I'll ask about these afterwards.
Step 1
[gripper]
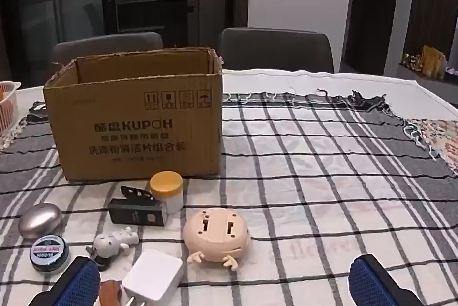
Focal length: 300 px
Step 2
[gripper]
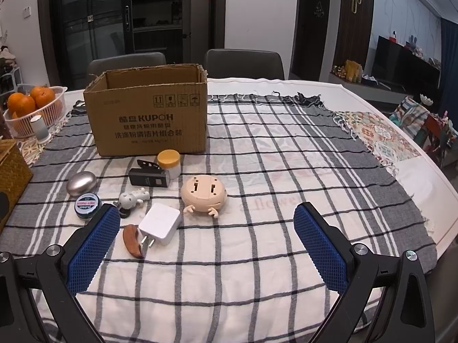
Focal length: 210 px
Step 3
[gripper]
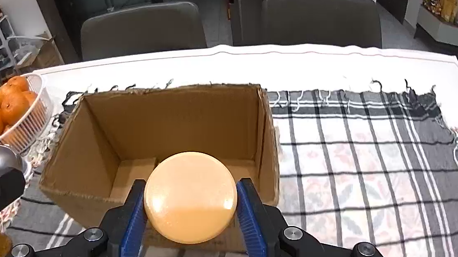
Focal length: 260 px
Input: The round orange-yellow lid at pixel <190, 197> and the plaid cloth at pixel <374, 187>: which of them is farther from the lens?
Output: The plaid cloth
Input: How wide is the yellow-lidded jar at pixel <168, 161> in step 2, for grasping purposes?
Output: 3.7cm
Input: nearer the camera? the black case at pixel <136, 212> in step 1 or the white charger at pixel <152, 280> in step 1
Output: The white charger
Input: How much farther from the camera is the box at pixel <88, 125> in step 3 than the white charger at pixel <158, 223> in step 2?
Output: 5.3cm
